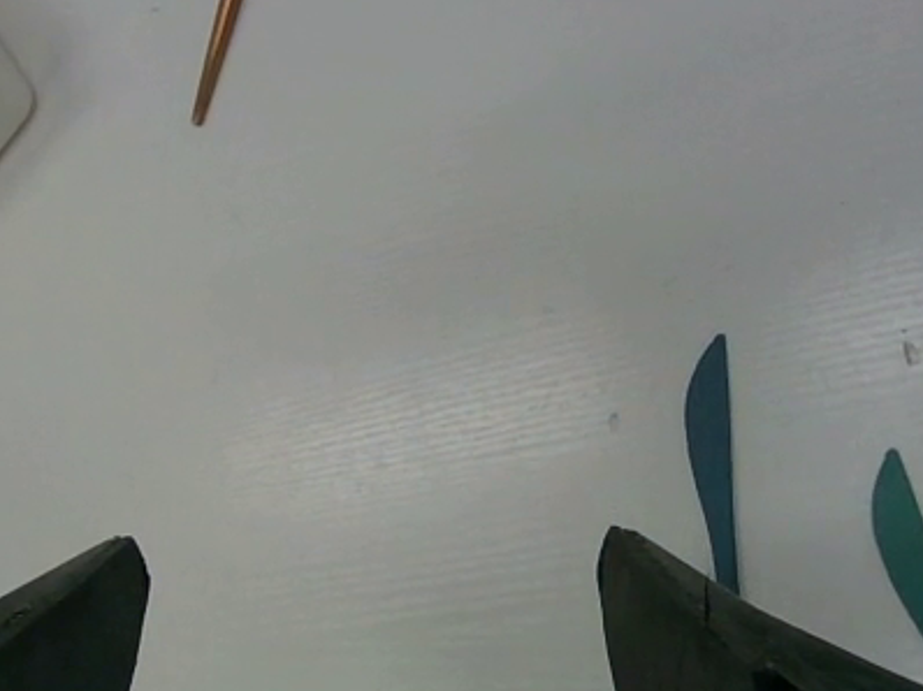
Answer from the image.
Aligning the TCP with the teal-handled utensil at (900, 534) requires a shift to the right.
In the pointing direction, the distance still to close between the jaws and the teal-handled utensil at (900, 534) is 6.8 cm.
